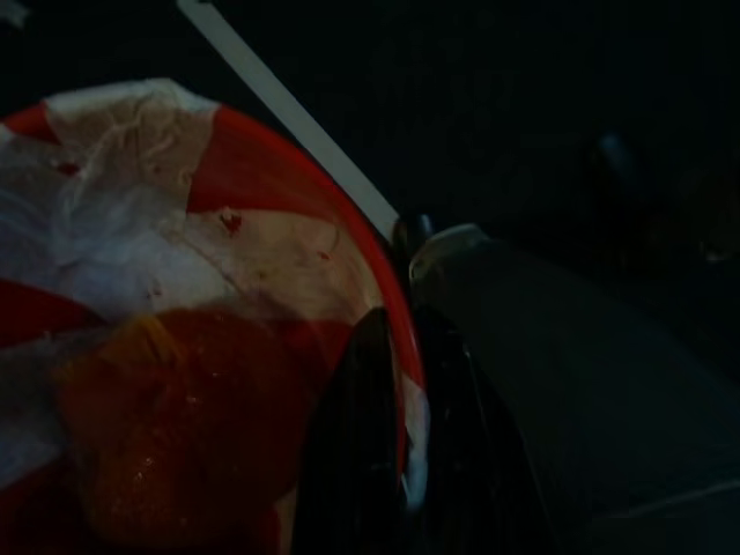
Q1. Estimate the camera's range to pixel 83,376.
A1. About 13.6 cm.

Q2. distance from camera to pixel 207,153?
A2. About 10.2 cm.

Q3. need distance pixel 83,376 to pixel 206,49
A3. About 63.4 cm.

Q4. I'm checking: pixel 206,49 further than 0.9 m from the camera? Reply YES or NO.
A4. NO.

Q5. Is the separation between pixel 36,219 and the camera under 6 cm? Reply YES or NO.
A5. NO.

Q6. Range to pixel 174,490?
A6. About 13.9 cm.

